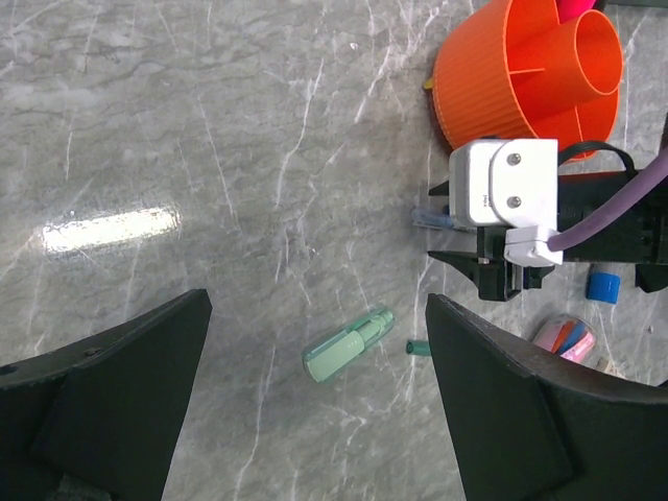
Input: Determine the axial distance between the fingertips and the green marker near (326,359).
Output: Approx. 0.055 m.
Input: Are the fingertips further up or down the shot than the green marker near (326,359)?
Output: The fingertips are further up in the shot.
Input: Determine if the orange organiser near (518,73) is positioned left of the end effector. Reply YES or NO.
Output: NO.
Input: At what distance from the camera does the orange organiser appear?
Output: It's about 0.295 m away.
